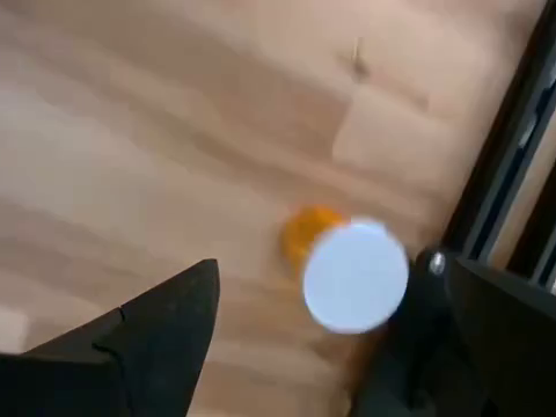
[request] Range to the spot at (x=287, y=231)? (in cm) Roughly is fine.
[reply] 22 centimetres
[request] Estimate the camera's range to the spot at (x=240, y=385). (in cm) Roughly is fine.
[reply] 24 centimetres
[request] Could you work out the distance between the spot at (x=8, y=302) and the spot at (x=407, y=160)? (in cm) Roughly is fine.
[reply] 23 centimetres
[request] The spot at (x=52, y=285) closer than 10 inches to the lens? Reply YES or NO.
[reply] YES
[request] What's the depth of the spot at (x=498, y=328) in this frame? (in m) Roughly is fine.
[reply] 0.08 metres
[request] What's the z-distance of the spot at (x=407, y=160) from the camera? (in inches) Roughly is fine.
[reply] 9 inches
